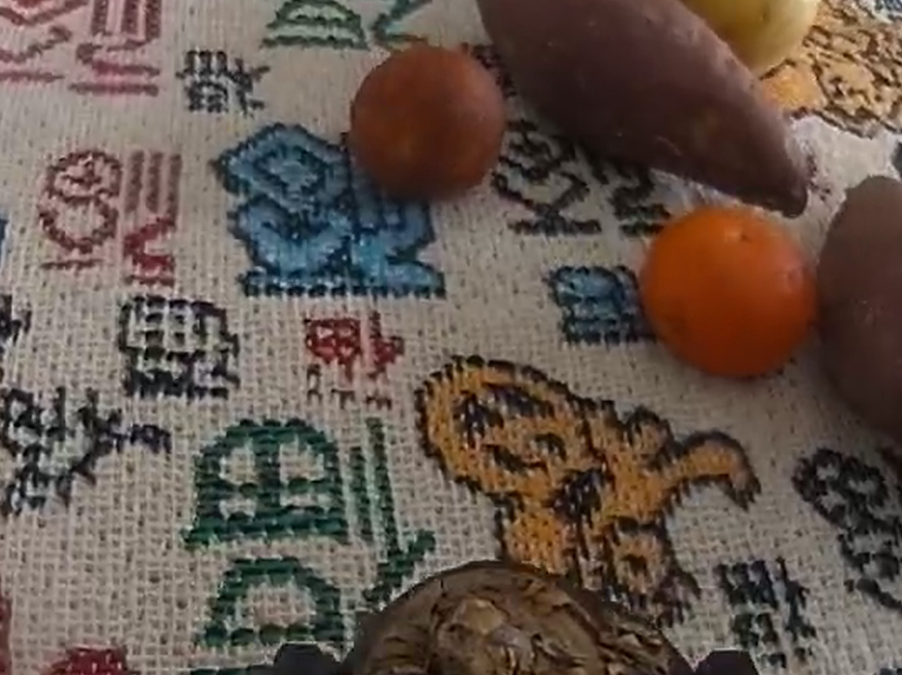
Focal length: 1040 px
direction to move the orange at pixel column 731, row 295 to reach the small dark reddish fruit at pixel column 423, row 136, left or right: left
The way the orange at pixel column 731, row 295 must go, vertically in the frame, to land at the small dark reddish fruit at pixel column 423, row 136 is up.
